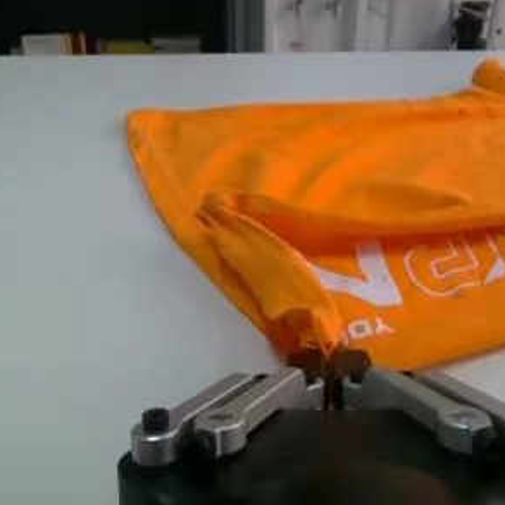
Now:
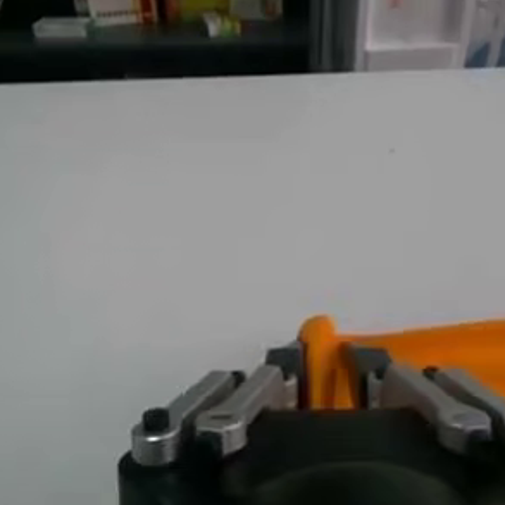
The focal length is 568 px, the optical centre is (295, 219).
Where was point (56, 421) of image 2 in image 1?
[29, 176]
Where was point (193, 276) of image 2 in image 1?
[112, 131]
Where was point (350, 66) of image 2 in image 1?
hidden
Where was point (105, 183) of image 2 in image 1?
[54, 98]
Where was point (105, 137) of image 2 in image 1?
[53, 79]
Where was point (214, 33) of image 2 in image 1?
hidden
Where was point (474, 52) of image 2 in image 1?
hidden
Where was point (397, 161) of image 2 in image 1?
[250, 90]
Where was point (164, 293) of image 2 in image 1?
[94, 137]
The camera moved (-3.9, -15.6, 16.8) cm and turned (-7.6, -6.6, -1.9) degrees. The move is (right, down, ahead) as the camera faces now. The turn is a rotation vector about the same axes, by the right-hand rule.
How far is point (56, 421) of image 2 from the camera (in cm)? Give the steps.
Match in image 1: (29, 176)
Lens distortion: small
Corrected for the turn = (29, 176) rotated by (7.6, 6.6, 1.9) degrees = (104, 95)
Disparity in y = 95 − 421 = -326 px
Pixels from centre = 95 − 219 = -124 px
Depth = (focal length × move down − pixels from centre × move ahead) / disparity = (568 × (-15.6) − (-124) × 16.8) / (-326) = (-8860.8 − (-2083.2)) / (-326) = -6777.6 / (-326) = 20.8 cm
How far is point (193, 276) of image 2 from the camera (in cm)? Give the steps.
Match in image 1: (112, 131)
Lens distortion: small
Corrected for the turn = (112, 131) rotated by (7.6, 6.6, 1.9) degrees = (182, 51)
Disparity in y = 51 − 276 = -225 px
Pixels from centre = 51 − 219 = -168 px
Depth = (focal length × move down − pixels from centre × move ahead) / disparity = (568 × (-15.6) − (-168) × 16.8) / (-225) = (-8860.8 − (-2822.4)) / (-225) = -6038.4 / (-225) = 26.8 cm
